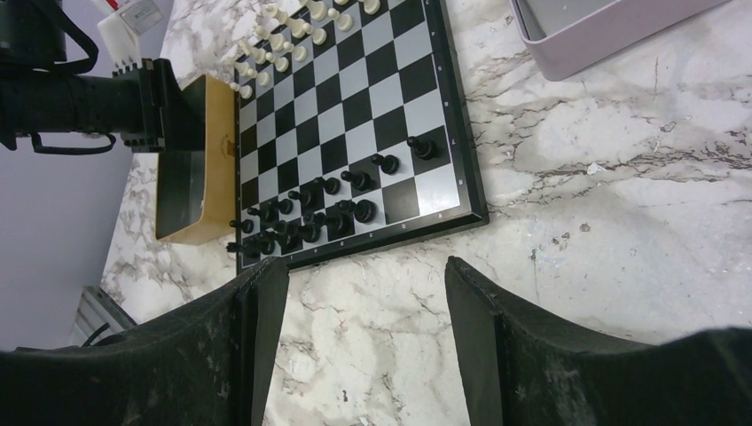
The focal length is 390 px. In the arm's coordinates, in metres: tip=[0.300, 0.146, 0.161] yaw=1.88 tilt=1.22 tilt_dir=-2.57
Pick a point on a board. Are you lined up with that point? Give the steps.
Board: at (372, 92)
Where the gripper would land if lowered vertically: (497, 286)
Offset right in the picture ≈ -0.088 m
Offset up in the picture ≈ 0.171 m
Picture right, in the arm's axes = (cos(yaw), sin(yaw)) = (cos(1.88), sin(1.88)) = (-0.304, 0.953)
Picture up, in the arm's axes = (-sin(yaw), cos(yaw)) = (-0.953, -0.304)
Move = offset right × picture right + offset up × picture up = -0.088 × (-0.304, 0.953) + 0.171 × (-0.953, -0.304) = (-0.136, -0.136) m
Goal = tip + move = (0.300, 0.146) + (-0.136, -0.136) = (0.164, 0.010) m
Length of the move = √((-0.136)² + (-0.136)²) = 0.192 m
Lined up (within 0.02 m)? 0.192 ≥ 0.02, so no
